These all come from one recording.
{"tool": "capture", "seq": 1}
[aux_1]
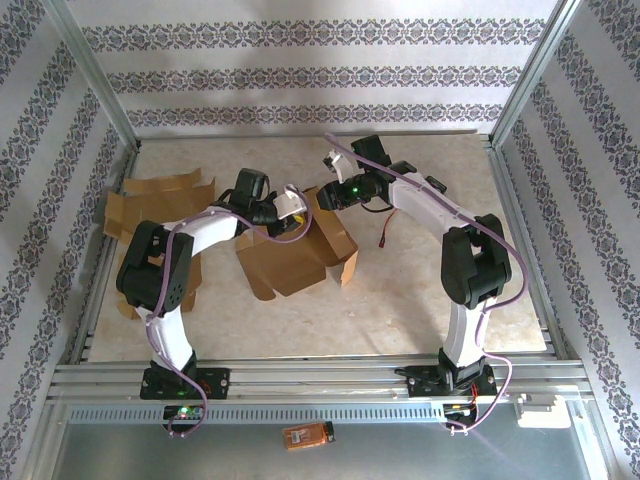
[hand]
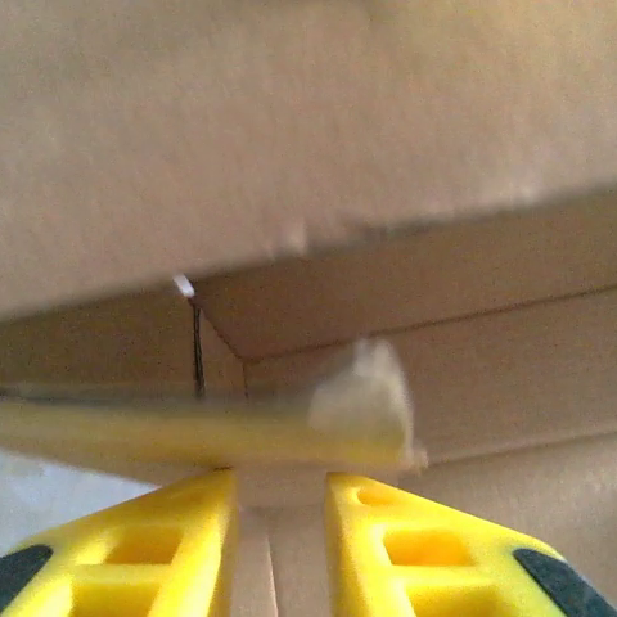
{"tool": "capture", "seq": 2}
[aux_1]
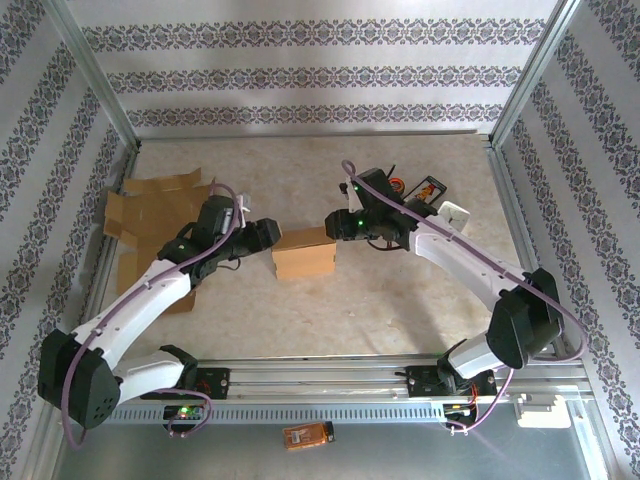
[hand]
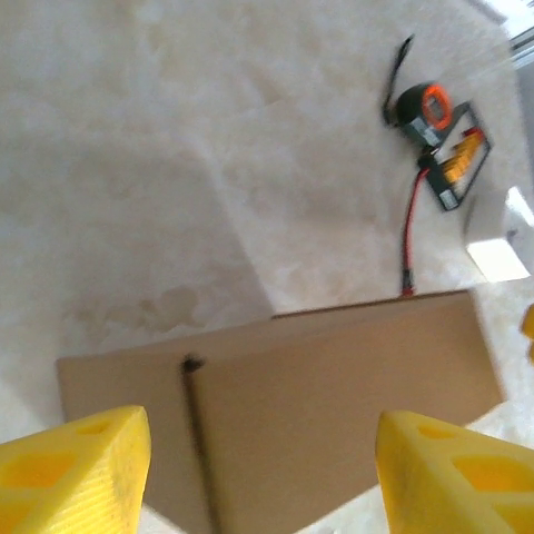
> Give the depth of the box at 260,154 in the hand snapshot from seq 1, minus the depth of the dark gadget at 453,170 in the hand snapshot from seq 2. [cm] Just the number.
-42.9
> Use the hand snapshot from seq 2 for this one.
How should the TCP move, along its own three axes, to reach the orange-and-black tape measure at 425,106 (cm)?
right 15.9; up 3.0; forward 38.6
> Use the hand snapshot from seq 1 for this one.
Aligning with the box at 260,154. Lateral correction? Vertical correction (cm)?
left 0.2; up 6.6
